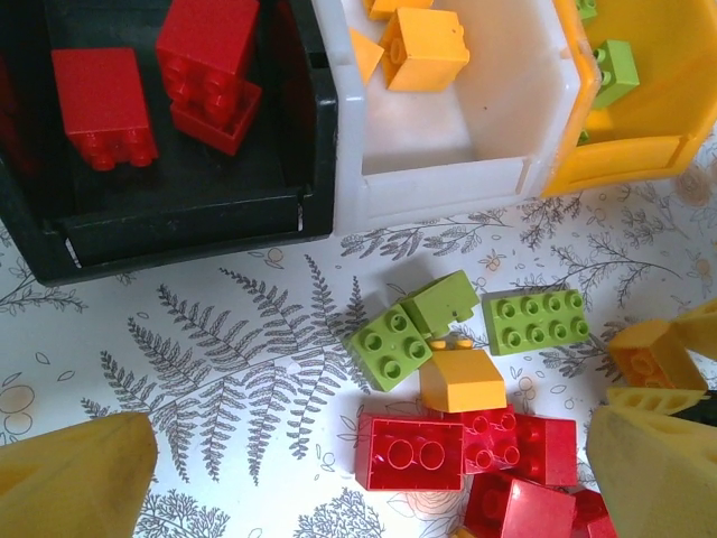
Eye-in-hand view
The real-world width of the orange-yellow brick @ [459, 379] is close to 4.0 cm.
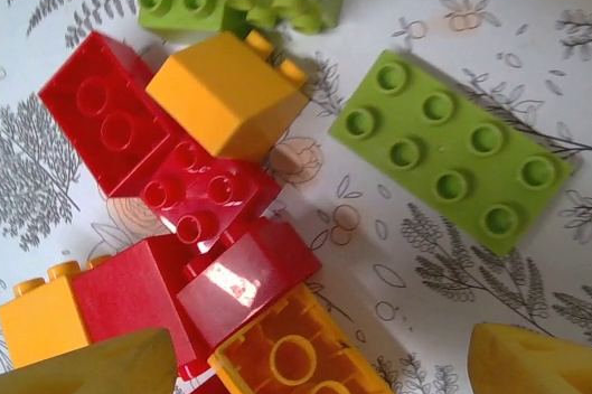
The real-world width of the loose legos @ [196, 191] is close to 3.0 cm.
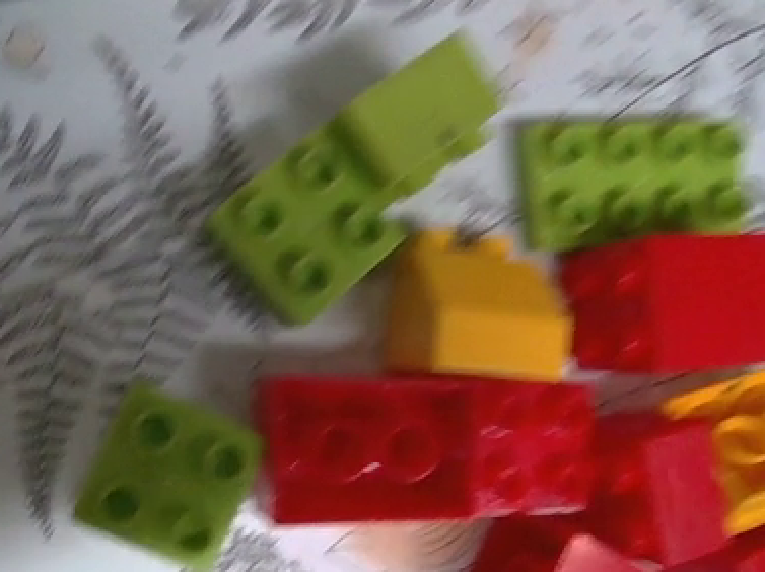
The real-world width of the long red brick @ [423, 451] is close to 3.2 cm.
